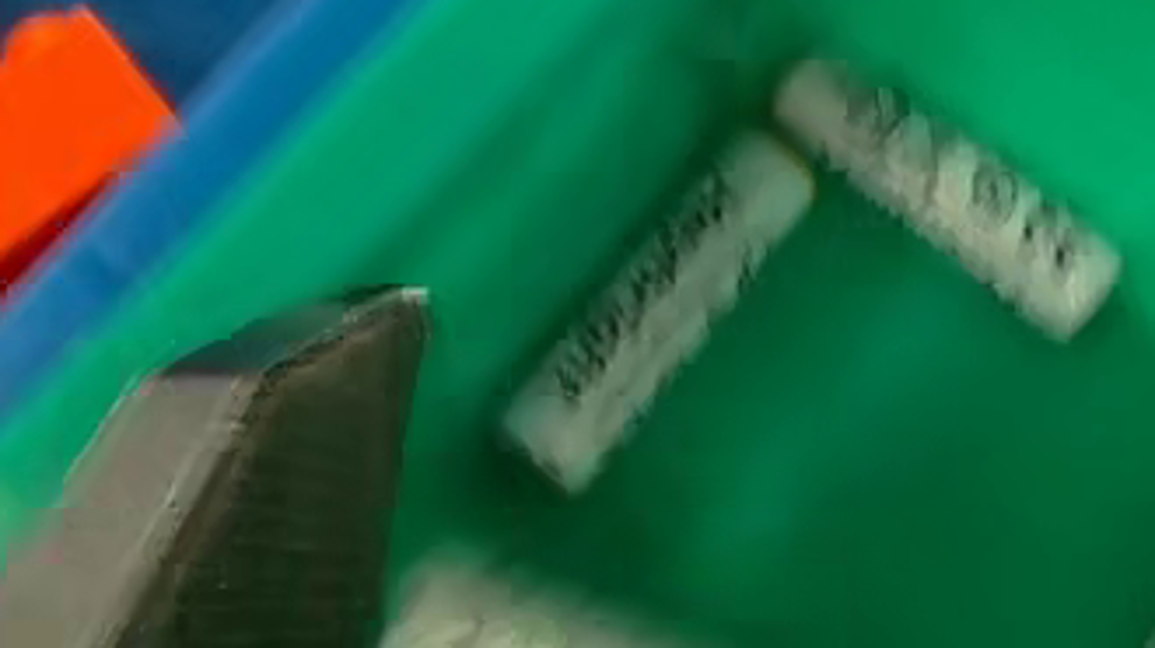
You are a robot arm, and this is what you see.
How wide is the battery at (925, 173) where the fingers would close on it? 0.5 inches
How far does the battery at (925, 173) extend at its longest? 2.0 inches
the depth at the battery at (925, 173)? 7.1 inches
